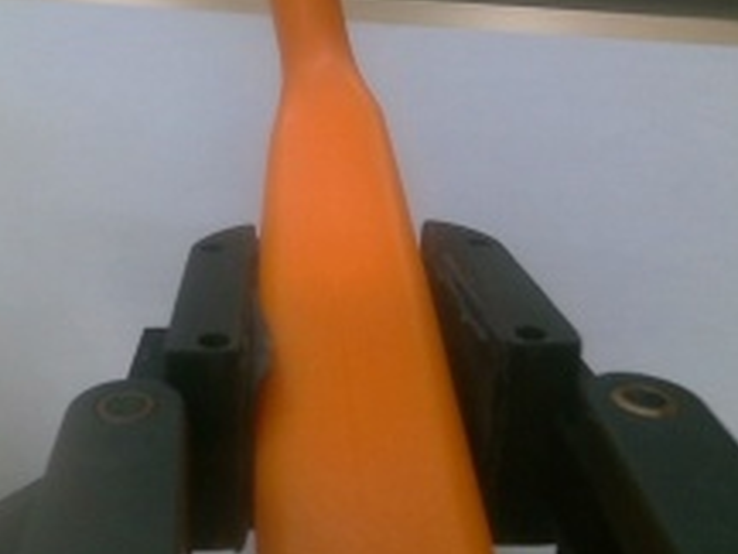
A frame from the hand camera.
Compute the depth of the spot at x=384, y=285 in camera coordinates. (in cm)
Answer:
9.4 cm.
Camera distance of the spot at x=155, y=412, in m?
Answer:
0.068 m.
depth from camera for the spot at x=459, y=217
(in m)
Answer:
0.234 m.
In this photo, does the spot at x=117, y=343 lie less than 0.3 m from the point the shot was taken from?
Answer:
Yep.
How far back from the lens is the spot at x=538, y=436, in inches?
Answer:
3.2 in.
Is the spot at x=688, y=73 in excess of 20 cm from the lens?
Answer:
Yep.
